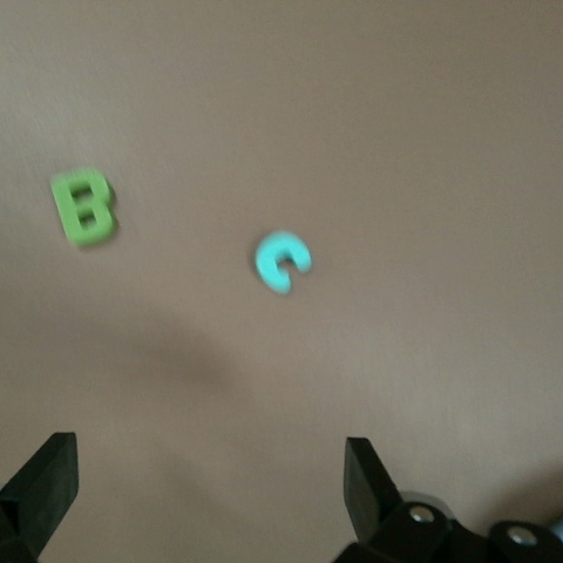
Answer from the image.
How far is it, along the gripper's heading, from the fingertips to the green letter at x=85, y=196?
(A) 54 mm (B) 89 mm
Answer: A
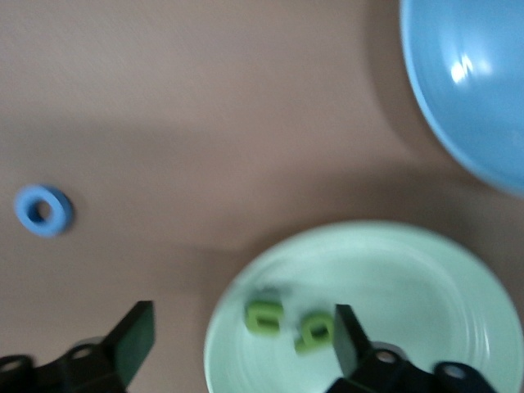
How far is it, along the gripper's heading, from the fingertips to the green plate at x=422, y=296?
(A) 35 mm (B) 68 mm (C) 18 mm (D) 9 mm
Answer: A
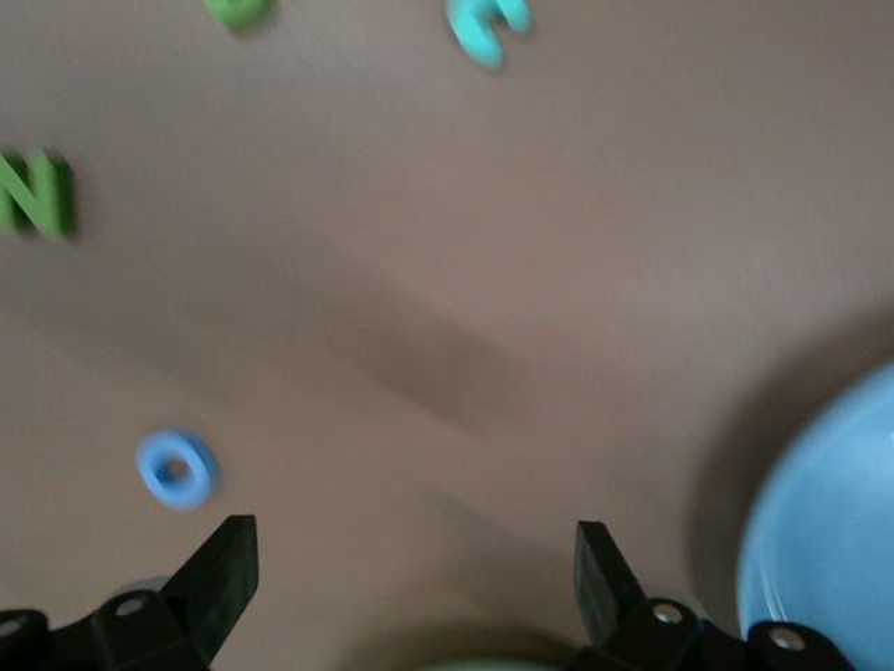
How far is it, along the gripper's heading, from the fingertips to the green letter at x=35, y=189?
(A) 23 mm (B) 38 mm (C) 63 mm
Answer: C
